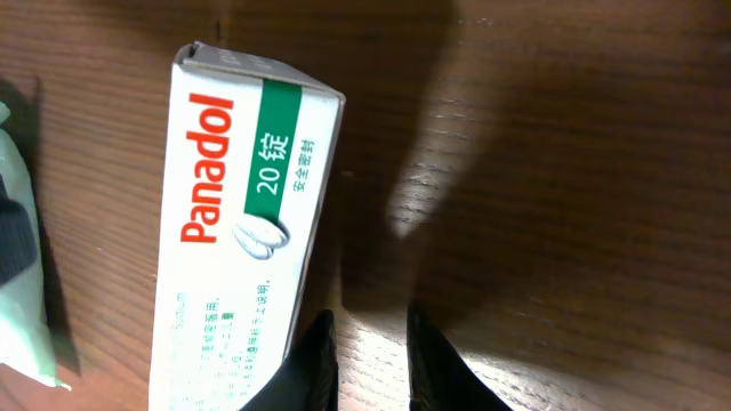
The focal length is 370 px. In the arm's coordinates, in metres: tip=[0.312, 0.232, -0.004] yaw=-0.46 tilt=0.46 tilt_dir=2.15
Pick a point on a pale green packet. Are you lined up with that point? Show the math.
Pale green packet: at (26, 349)
Going straight down, the gripper lands at: (374, 323)
Offset right in the picture ~ -0.152 m
Offset up in the picture ~ -0.040 m
Picture right, in the arm's axes = (cos(yaw), sin(yaw)) = (cos(-0.46), sin(-0.46)) = (0.896, -0.444)
Picture up, in the arm's axes = (-sin(yaw), cos(yaw)) = (0.444, 0.896)
Move = offset right * picture right + offset up * picture up = -0.152 * (0.896, -0.444) + (-0.040) * (0.444, 0.896) = (-0.154, 0.032) m
Target = tip + move = (0.312, 0.232) + (-0.154, 0.032) = (0.158, 0.264) m
Distance to move = sqrt((-0.154)**2 + 0.032**2) = 0.157 m
Lined up (within 0.02 m)? 0.157 >= 0.02, so no
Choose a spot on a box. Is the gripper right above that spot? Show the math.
Box: at (255, 113)
Going straight down, the gripper lands at: (374, 323)
Offset right in the picture ~ -0.008 m
Offset up in the picture ~ 0.055 m
Picture right, in the arm's axes = (cos(yaw), sin(yaw)) = (cos(-0.46), sin(-0.46)) = (0.896, -0.444)
Picture up, in the arm's axes = (-sin(yaw), cos(yaw)) = (0.444, 0.896)
Move = offset right * picture right + offset up * picture up = -0.008 * (0.896, -0.444) + 0.055 * (0.444, 0.896) = (0.017, 0.053) m
Target = tip + move = (0.312, 0.232) + (0.017, 0.053) = (0.329, 0.285) m
Distance to move = sqrt(0.017**2 + 0.053**2) = 0.056 m
Lined up (within 0.02 m)? 0.056 >= 0.02, so no
